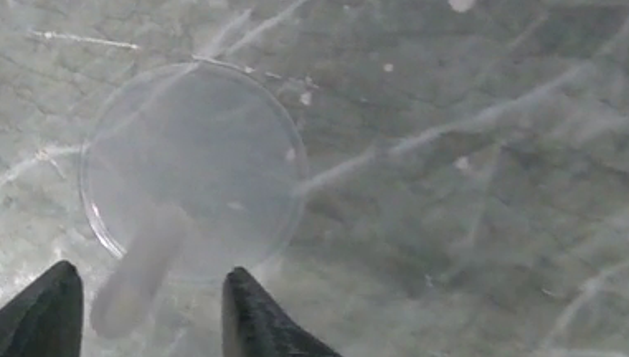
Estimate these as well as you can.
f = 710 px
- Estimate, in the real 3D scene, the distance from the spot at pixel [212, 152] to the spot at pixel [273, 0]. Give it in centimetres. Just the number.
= 4.4
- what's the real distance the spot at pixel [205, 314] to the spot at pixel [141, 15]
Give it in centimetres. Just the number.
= 8.6
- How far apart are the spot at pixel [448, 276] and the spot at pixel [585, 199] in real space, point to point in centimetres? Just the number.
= 4.1
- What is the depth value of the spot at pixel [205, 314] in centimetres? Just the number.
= 20.5
